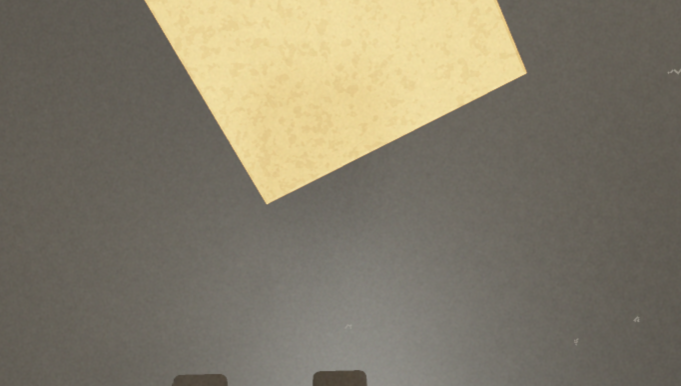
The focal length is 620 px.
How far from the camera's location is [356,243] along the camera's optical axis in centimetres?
22.5

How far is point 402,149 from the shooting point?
213 mm

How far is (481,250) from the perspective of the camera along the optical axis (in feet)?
0.747

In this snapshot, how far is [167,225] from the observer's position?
22.0cm

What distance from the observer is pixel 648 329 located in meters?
0.242

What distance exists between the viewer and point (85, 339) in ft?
0.770

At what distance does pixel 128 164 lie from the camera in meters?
0.212

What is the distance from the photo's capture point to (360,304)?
0.766 feet

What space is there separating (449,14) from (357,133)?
37 millimetres

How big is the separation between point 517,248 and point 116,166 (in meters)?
0.146

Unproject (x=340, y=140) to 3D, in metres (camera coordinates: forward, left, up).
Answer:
(0.160, 0.000, 0.014)

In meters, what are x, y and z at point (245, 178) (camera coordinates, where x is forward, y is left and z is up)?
(0.215, 0.033, 0.005)

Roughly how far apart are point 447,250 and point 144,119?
0.117 metres

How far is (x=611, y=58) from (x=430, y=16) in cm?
8.7
